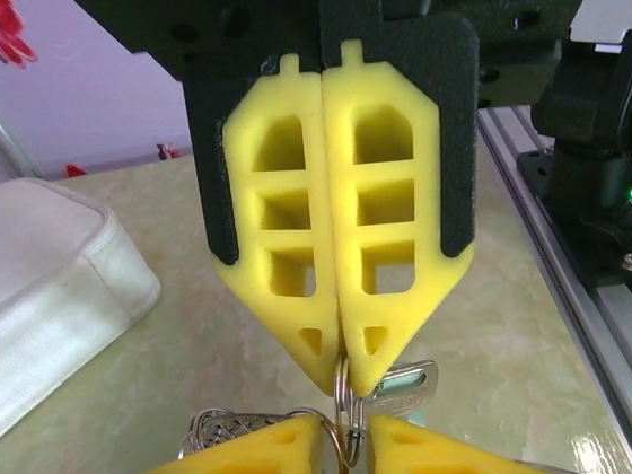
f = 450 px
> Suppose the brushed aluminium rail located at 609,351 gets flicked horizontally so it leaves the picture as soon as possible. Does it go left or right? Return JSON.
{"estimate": "right"}
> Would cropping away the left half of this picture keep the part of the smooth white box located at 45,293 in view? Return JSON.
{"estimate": "no"}
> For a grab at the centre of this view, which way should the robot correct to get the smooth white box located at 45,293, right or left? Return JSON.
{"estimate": "left"}
